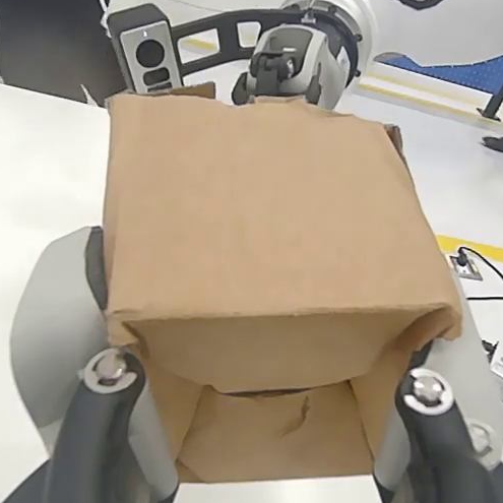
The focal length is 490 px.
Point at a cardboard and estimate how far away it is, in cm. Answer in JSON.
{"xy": [277, 268], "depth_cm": 10.1}
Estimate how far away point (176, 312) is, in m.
0.093
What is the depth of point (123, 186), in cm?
11.0
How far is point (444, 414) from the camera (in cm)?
8.6
